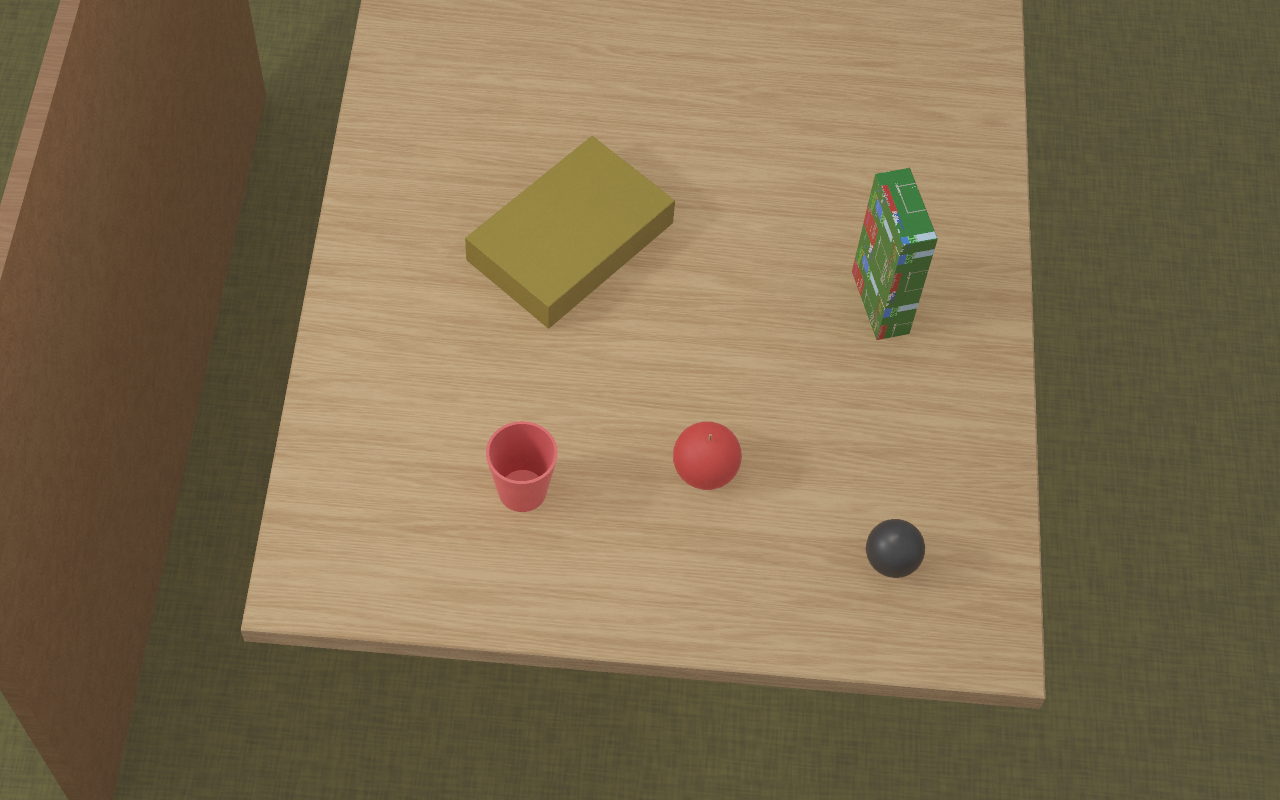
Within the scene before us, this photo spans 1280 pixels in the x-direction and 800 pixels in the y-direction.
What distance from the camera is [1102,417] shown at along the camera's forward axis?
2771mm

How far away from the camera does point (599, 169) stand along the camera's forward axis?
82.66 inches

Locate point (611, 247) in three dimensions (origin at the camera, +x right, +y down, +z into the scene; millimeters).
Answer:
(-29, -158, 2050)

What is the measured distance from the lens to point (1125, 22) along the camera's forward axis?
3.143m

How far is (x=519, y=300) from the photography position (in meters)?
2.052

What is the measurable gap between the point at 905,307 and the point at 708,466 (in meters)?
0.276

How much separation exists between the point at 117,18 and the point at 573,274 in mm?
594

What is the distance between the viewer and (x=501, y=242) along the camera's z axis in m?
2.047

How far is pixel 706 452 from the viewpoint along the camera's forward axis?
6.269 ft

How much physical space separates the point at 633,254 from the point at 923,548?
0.452 meters

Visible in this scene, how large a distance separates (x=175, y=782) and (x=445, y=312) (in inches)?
30.81

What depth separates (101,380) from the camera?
7.293ft

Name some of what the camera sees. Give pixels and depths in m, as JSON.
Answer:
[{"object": "box", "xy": [893, 253], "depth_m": 1.940}]

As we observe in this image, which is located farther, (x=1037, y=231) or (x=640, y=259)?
(x=1037, y=231)

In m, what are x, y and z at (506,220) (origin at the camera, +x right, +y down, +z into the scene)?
(-0.139, -0.187, 2.061)

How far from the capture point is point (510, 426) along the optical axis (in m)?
1.897

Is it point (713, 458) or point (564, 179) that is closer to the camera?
point (713, 458)

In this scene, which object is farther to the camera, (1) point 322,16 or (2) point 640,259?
(1) point 322,16
